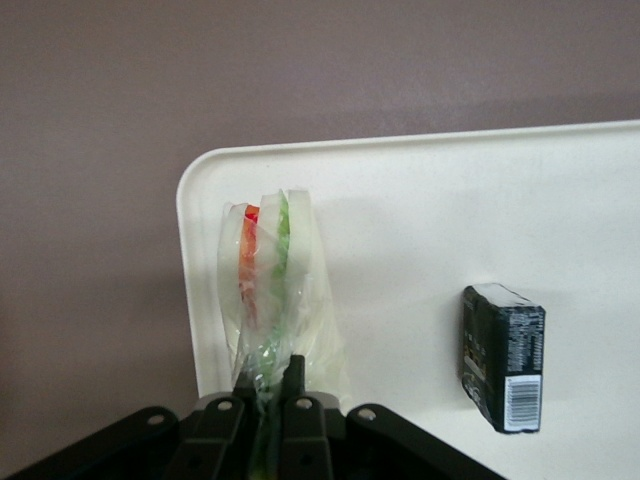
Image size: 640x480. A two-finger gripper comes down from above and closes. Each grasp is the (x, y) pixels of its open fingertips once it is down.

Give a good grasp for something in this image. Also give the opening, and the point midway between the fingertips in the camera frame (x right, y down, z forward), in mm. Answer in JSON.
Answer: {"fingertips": [[439, 330], [555, 356]], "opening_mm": 75, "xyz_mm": [110, 62, 244]}

